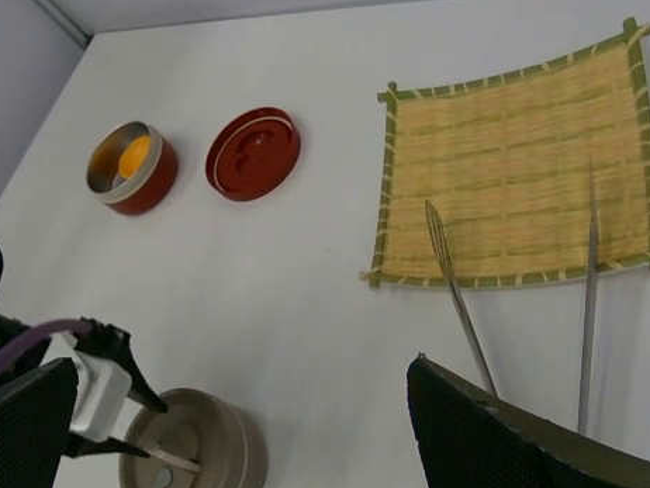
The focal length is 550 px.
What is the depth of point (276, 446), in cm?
47.7
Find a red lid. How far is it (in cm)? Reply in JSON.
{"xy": [253, 155], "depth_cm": 63.5}
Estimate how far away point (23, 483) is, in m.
0.116
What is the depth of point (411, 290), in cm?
46.9
